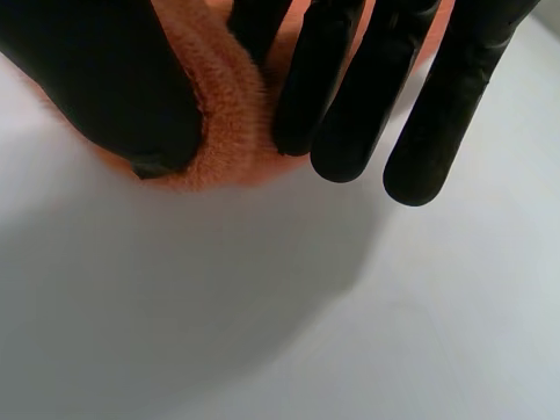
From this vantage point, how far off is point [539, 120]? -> 30.8cm.
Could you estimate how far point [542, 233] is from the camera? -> 21.6cm.
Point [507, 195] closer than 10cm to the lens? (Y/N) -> N.
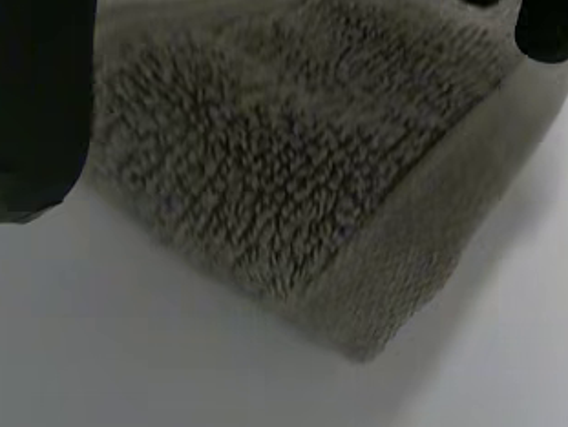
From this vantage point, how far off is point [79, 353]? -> 12.7cm.
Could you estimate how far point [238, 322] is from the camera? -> 14.0cm.
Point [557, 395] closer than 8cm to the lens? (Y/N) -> N.
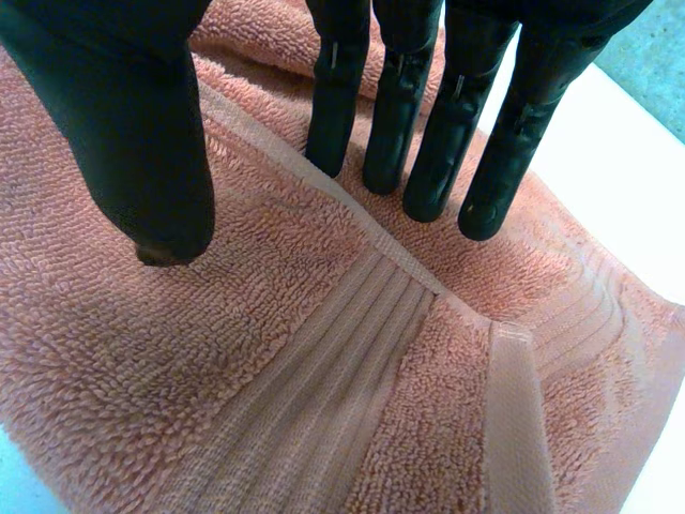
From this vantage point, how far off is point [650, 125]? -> 45.4cm.
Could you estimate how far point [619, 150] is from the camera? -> 36.7cm.
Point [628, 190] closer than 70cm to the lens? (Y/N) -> Y.
